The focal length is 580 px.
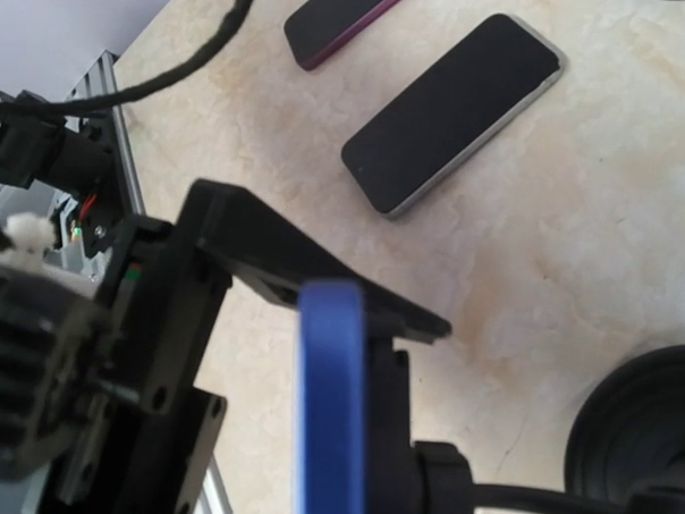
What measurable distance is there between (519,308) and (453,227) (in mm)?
65

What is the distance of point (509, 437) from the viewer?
280 millimetres

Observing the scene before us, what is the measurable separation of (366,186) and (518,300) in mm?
124

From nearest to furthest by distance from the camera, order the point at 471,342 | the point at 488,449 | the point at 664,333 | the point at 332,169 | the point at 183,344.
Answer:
1. the point at 183,344
2. the point at 664,333
3. the point at 488,449
4. the point at 471,342
5. the point at 332,169

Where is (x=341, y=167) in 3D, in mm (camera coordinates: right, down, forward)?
(0, -62, 401)

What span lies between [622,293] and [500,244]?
7.2 cm

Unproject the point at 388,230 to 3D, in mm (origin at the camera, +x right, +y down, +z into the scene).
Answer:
(29, -16, 362)

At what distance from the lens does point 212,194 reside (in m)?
0.167

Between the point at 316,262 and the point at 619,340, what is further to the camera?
the point at 619,340

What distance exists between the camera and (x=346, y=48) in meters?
0.437

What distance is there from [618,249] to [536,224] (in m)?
0.047

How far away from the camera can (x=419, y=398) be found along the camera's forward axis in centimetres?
31.5

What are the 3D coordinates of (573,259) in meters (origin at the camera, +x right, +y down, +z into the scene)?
(0.120, 0.001, 0.289)

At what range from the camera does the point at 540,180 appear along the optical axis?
31.3 cm

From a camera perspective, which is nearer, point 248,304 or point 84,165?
point 248,304

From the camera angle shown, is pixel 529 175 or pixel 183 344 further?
pixel 529 175

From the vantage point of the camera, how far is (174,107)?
1.822 feet

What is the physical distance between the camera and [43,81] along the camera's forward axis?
0.713 m

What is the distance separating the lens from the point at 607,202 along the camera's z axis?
0.287 metres

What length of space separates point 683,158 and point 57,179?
541 millimetres

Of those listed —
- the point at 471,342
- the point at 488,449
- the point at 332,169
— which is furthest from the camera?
the point at 332,169

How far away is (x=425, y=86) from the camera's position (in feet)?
1.207
